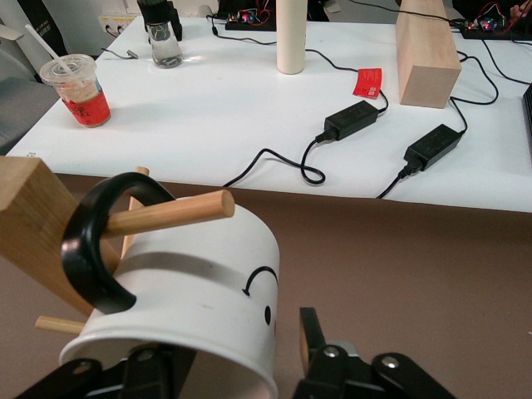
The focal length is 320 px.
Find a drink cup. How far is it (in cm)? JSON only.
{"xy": [80, 92], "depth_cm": 61.7}
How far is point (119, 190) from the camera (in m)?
0.131
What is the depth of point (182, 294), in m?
0.131
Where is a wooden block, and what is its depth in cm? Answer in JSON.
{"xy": [424, 50], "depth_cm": 67.5}
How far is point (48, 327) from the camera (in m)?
0.253
